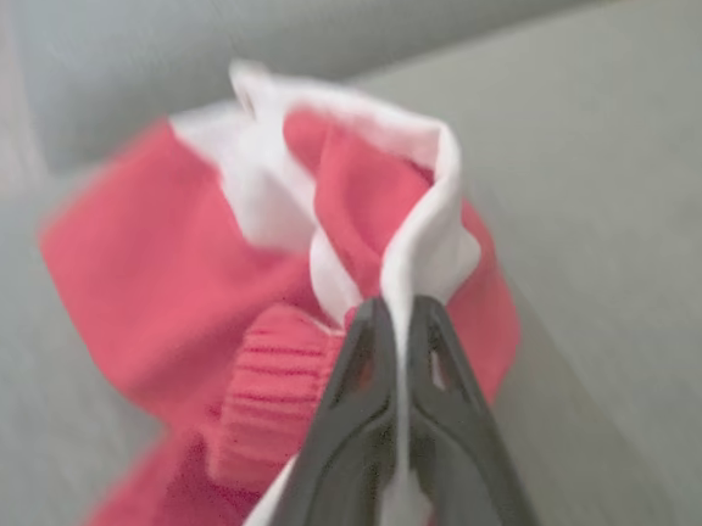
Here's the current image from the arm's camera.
Weighing the spot at column 62, row 108 against the red garment at column 155, row 262 for camera distance, the nearer is the red garment at column 155, row 262.
As for the spot at column 151, row 51 and the spot at column 45, row 297, the farther away is the spot at column 151, row 51.
Between the spot at column 544, row 201 and the spot at column 569, row 107, the object deeper in the scene is the spot at column 569, row 107.
The spot at column 143, row 5 is at a depth of 499mm.
Relative to the camera, the spot at column 63, row 116 sits at a depth of 490mm.
The 3D distance between the spot at column 62, row 108 and the red garment at column 155, row 262 comes to 369mm.
